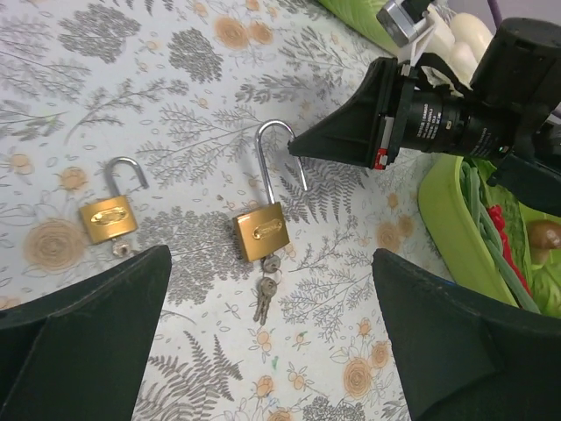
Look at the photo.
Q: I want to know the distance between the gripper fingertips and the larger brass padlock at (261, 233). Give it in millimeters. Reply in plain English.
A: Straight-line range from the fingertips to the larger brass padlock at (261, 233): 186 mm.
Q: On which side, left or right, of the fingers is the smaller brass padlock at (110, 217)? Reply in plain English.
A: To grasp the smaller brass padlock at (110, 217), the jaws have to slide left.
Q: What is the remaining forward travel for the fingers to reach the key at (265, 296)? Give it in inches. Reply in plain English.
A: Along the tool axis, the key at (265, 296) sits beyond the tool tip by 2.9 in.
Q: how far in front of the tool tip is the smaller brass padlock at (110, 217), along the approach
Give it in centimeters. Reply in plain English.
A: Ignoring sideways offset, the smaller brass padlock at (110, 217) is ahead of the fingertips along the gripper's pointing direction by 9.2 cm.
